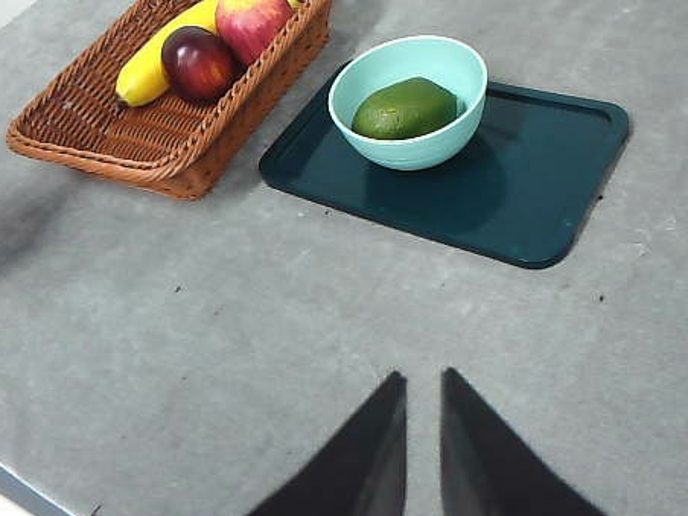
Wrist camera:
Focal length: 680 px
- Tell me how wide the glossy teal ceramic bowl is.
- Approx. 11.7 centimeters.
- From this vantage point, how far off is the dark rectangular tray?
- Approx. 50.3 centimeters.
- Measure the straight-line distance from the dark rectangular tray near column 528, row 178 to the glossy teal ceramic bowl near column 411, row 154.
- Approx. 8.9 centimeters.
